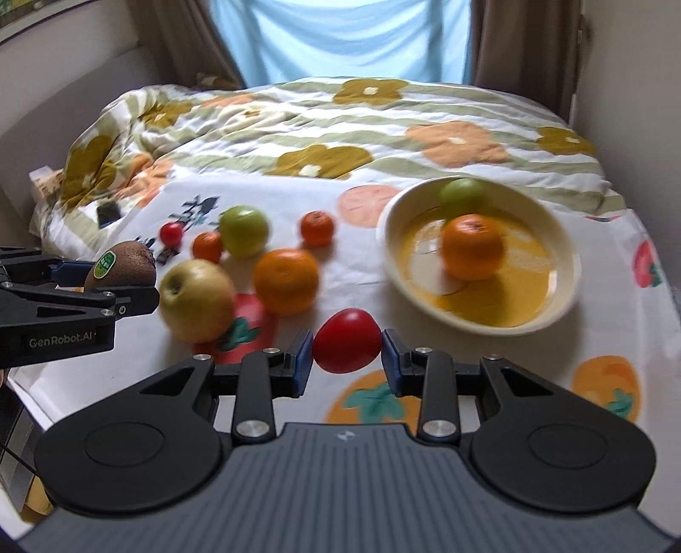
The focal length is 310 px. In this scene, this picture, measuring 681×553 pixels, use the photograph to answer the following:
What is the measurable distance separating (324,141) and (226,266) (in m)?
0.629

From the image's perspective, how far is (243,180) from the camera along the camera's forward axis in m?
0.430

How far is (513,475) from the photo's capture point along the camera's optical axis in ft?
0.129

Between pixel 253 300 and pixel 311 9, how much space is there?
61.00 inches

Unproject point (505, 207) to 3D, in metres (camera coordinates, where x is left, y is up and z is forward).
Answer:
(-0.181, 0.061, 0.322)

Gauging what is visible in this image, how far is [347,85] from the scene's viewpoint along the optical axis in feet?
3.685

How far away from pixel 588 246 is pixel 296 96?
44.84 inches

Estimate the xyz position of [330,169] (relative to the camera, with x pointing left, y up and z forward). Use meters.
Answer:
(0.032, 0.224, 0.751)

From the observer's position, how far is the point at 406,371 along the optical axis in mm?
96

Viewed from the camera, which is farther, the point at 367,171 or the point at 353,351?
the point at 367,171

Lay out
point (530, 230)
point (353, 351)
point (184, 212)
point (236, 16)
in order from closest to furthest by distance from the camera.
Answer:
point (353, 351) → point (530, 230) → point (184, 212) → point (236, 16)

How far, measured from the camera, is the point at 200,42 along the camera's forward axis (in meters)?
1.272

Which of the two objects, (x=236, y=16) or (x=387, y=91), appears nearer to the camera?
(x=387, y=91)

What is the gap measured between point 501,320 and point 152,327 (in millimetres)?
327

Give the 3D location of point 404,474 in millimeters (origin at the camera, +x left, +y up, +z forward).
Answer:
(-10, -36, 44)

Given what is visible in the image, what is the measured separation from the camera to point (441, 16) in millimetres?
1104

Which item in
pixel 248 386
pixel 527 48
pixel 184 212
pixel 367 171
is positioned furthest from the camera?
pixel 527 48

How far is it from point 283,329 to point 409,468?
0.229 meters

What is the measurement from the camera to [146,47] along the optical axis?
1.176 m

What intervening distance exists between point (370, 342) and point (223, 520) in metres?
0.097

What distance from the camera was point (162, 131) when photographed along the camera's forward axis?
3.232 feet

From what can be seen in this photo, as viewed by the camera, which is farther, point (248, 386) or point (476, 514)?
point (248, 386)

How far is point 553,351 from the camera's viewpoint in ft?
0.722
